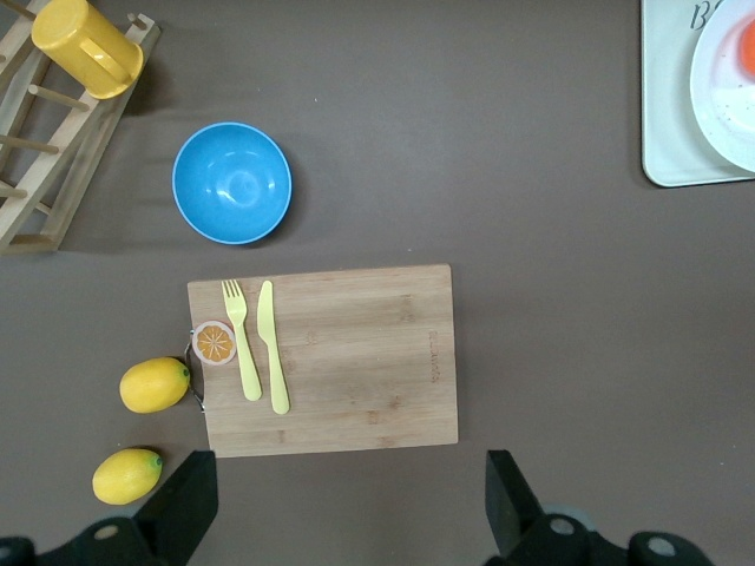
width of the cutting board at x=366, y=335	32.2 cm
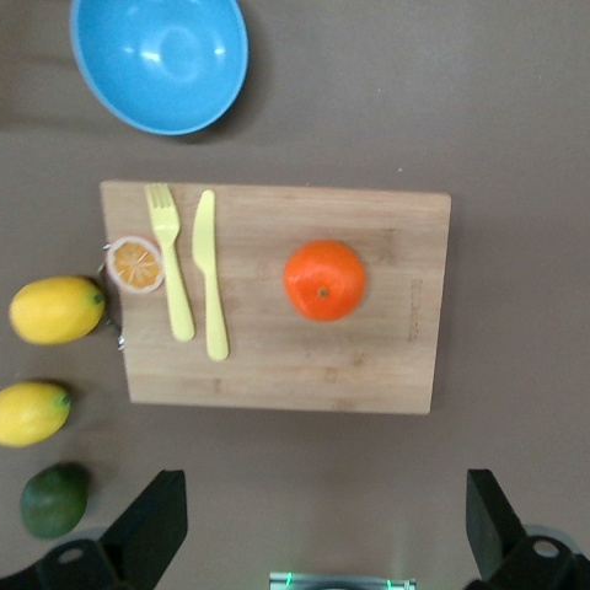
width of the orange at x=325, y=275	7.3 cm
